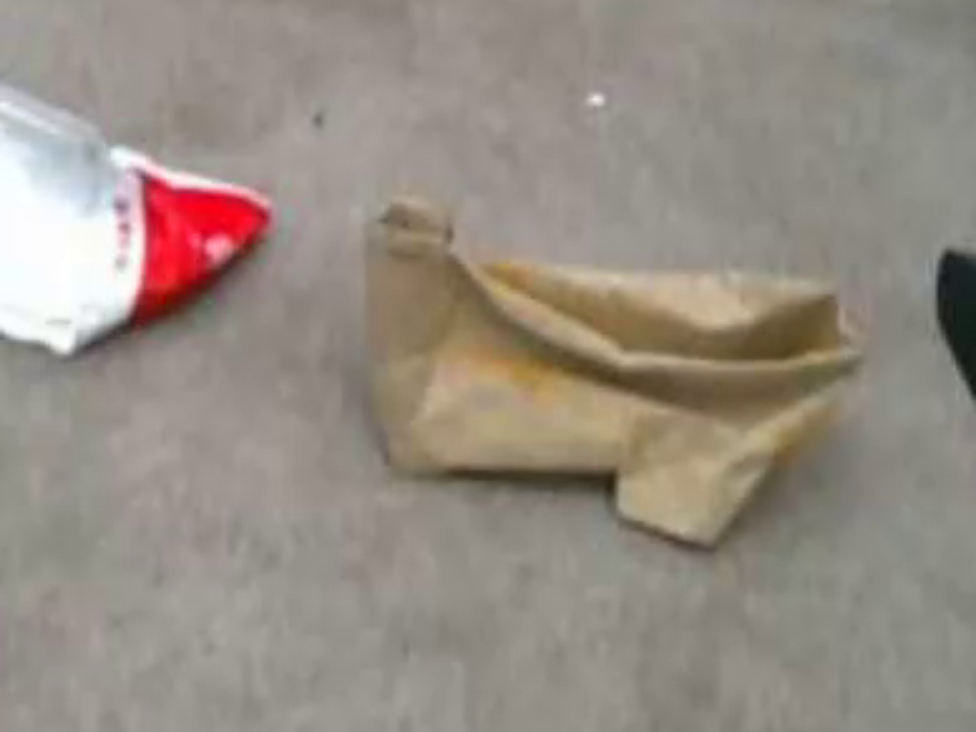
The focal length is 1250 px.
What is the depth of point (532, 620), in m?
0.433
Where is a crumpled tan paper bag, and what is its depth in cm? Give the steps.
Position in the image: (592, 368)
Edge pixels: (364, 333), (815, 425)
Apparent size = √((815 - 364)² + (425 - 333)²) = 460 px
True size ≈ 17.0 cm
Depth = focal length · true size / apparent size = 1250 · 17.0 / 460 = 46.2 cm
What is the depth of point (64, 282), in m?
0.528
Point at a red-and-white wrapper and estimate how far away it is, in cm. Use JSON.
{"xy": [71, 220], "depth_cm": 53.6}
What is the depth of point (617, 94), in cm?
69.4
